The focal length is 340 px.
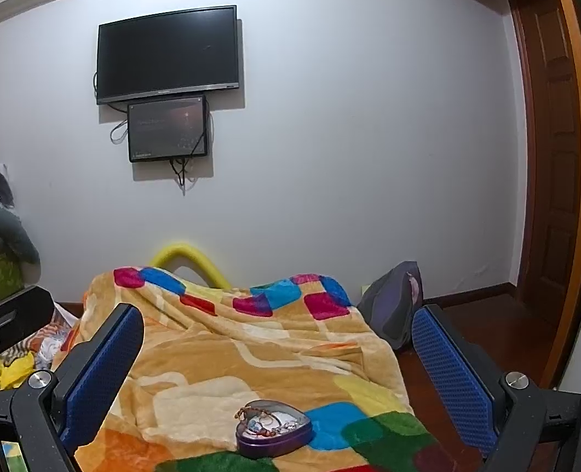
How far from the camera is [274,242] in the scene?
5.624 feet

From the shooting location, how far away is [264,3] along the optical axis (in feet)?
4.669

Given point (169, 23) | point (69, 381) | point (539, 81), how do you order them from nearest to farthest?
point (69, 381), point (169, 23), point (539, 81)

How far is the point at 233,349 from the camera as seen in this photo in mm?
611

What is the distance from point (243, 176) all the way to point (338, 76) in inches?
27.47

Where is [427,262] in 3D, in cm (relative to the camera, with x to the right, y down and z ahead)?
(79.6, 15.8, 185.4)

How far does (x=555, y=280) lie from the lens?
1.519 m

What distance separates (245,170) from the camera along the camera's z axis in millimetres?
1614

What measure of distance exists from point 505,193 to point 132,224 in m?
2.208

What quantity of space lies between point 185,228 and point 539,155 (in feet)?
6.802

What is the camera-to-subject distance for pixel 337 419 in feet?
1.445

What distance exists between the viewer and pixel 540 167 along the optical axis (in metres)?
1.597

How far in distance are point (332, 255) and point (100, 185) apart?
127.4 centimetres

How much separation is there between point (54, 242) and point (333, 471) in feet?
6.132

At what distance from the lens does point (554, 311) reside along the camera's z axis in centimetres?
150.8

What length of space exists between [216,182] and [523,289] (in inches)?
79.33

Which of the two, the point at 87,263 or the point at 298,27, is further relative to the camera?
the point at 87,263

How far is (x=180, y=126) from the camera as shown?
1.458 metres

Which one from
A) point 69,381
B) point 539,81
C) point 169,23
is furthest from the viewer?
point 539,81

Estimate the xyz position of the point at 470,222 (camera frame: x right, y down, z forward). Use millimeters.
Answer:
(1085, -67, 1837)

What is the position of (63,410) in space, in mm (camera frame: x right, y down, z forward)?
(-59, 48, 66)

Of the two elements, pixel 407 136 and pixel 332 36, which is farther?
pixel 407 136

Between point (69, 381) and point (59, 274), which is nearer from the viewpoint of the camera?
point (69, 381)
